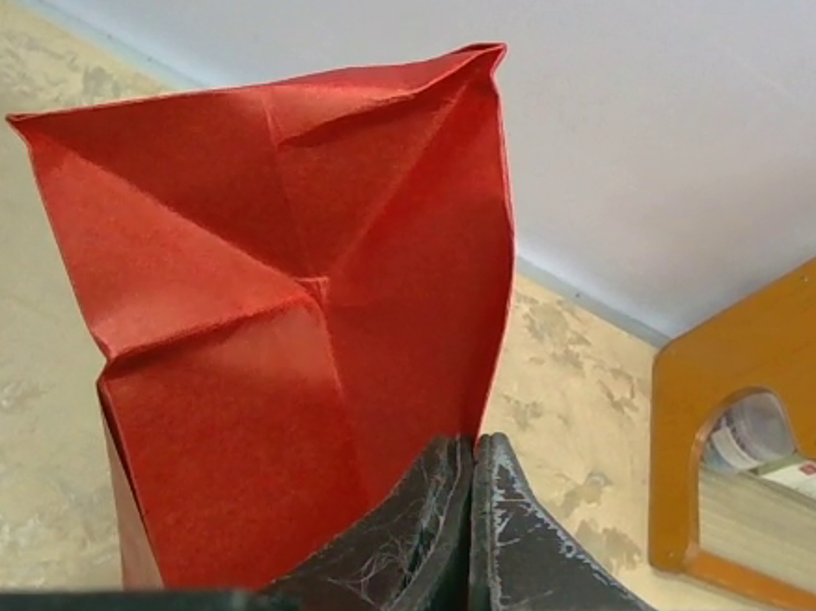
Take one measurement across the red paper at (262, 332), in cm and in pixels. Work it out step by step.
Actual size ≈ 7.8 cm
Endpoints: (106, 356), (507, 296)
Size in the image = √((507 - 106)² + (356 - 296)²) = 405 px
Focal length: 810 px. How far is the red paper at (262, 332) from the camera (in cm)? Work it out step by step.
Distance from the camera = focal length × actual size / size in the image = 810 × 7.8 / 405 = 15.6 cm
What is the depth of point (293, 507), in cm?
16.3
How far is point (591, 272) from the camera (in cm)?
65.3
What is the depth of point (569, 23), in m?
0.471
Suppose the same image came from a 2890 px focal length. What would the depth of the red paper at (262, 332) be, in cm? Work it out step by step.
Distance from the camera = focal length × actual size / size in the image = 2890 × 7.8 / 405 = 55.7 cm
